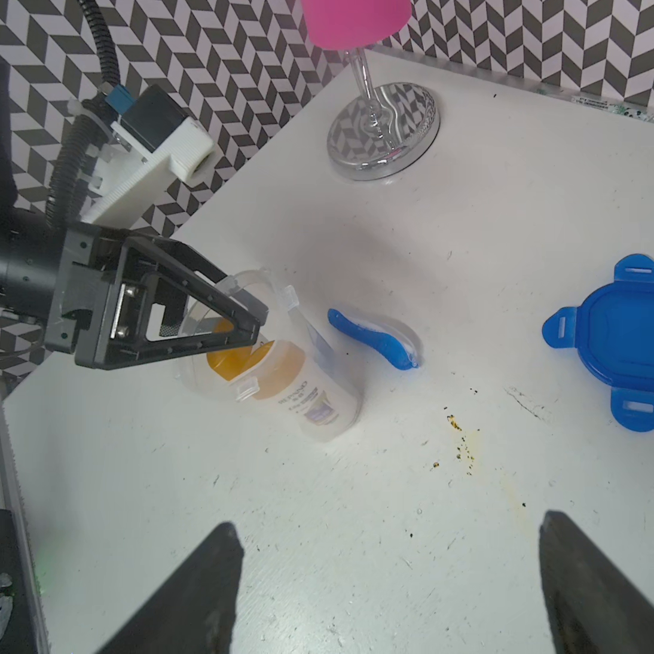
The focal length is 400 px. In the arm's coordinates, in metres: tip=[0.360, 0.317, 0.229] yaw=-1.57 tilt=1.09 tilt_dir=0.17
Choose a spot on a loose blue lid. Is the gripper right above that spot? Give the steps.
Loose blue lid: at (643, 339)
Going straight down, the gripper lands at: (467, 584)
Error right in the picture ≈ 0.146 m
Error up in the picture ≈ 0.142 m
Picture right, in the arm's axes = (cos(yaw), sin(yaw)) = (cos(-1.57), sin(-1.57)) = (0.001, -1.000)
Picture up, in the arm's axes = (-sin(yaw), cos(yaw)) = (1.000, 0.001)
Move = error right * picture right + error up * picture up = 0.146 * (0.001, -1.000) + 0.142 * (1.000, 0.001) = (0.142, -0.146) m
Target = tip + move = (0.360, 0.317) + (0.142, -0.146) = (0.502, 0.171) m
Length of the move = sqrt(0.142^2 + (-0.146)^2) = 0.204 m
Lined up (within 0.02 m)? 0.204 >= 0.02, so no
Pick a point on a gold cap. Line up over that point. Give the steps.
Gold cap: at (232, 362)
Going straight down, the gripper lands at: (467, 584)
Error right in the picture ≈ -0.123 m
Error up in the picture ≈ 0.109 m
Picture right, in the arm's axes = (cos(yaw), sin(yaw)) = (cos(-1.57), sin(-1.57)) = (0.001, -1.000)
Picture up, in the arm's axes = (-sin(yaw), cos(yaw)) = (1.000, 0.001)
Move = error right * picture right + error up * picture up = -0.123 * (0.001, -1.000) + 0.109 * (1.000, 0.001) = (0.109, 0.123) m
Target = tip + move = (0.360, 0.317) + (0.109, 0.123) = (0.469, 0.440) m
Length of the move = sqrt(0.109^2 + 0.123^2) = 0.164 m
Lined up before the move (within 0.02 m)? 0.164 >= 0.02, so no
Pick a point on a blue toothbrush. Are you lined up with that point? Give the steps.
Blue toothbrush: at (376, 339)
Going straight down, the gripper lands at: (467, 584)
Error right in the picture ≈ -0.054 m
Error up in the picture ≈ 0.169 m
Picture right, in the arm's axes = (cos(yaw), sin(yaw)) = (cos(-1.57), sin(-1.57)) = (0.001, -1.000)
Picture up, in the arm's axes = (-sin(yaw), cos(yaw)) = (1.000, 0.001)
Move = error right * picture right + error up * picture up = -0.054 * (0.001, -1.000) + 0.169 * (1.000, 0.001) = (0.169, 0.054) m
Target = tip + move = (0.360, 0.317) + (0.169, 0.054) = (0.529, 0.371) m
Length of the move = sqrt(0.169^2 + 0.054^2) = 0.177 m
Lined up (within 0.02 m)? 0.177 >= 0.02, so no
